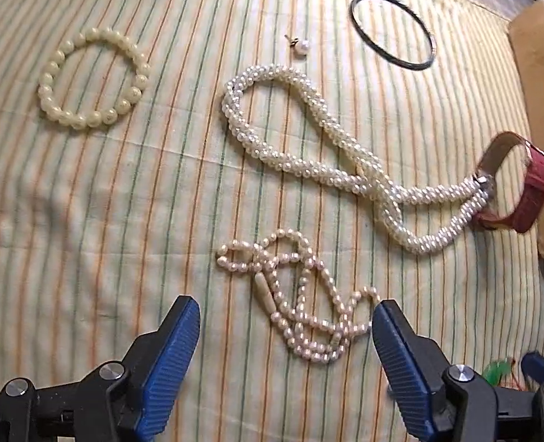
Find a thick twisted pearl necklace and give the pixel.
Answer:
(314, 149)

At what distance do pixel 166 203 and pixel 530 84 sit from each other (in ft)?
0.99

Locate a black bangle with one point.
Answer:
(392,32)

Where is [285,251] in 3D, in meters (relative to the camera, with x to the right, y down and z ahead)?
(0.006, 0.013, 0.151)

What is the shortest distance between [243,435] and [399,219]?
0.406 feet

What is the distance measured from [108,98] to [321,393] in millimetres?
170

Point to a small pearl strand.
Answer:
(310,304)

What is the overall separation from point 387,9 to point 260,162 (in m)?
0.17

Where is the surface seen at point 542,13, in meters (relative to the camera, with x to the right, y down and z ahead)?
(0.245, -0.190, 0.195)

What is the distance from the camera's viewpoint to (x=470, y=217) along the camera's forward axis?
17.5cm

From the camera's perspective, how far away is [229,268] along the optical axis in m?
0.14

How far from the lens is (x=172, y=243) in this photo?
139 mm

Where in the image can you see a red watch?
(518,183)

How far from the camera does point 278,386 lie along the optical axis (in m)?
0.14

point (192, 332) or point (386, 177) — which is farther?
point (386, 177)

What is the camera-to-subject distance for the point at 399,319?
9.9 centimetres

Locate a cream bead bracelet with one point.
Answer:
[93,77]

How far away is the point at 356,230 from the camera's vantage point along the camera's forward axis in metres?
0.16

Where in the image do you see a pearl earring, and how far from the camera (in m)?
(301,45), 0.174 m

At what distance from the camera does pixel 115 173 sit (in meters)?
0.14

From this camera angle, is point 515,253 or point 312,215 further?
point 515,253

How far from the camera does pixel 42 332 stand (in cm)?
11.7

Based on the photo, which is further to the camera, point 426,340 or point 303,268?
point 303,268
